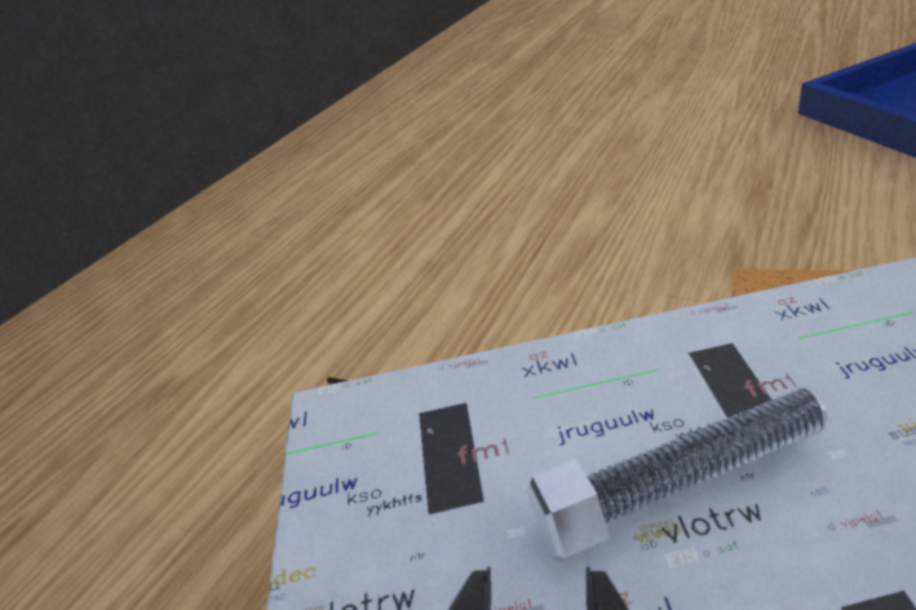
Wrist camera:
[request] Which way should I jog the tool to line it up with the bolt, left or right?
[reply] Compared with the jaws, the bolt is off to the right.
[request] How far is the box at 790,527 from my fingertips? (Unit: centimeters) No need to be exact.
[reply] Distance from the claw tips to the box is estimated at 6 centimetres.
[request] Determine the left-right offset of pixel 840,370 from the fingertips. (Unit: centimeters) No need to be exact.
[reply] Relative to the jaws, the side-to-side position of pixel 840,370 is 9 centimetres to the right.
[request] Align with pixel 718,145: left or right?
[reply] In the photo, pixel 718,145 is found to the right of the gripper.
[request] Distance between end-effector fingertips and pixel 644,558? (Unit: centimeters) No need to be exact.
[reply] Straight-line range from the fingertips to pixel 644,558: 3 centimetres.
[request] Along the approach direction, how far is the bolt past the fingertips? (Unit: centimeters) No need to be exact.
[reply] The approach-axis offset between the TCP and the bolt is 3 centimetres.
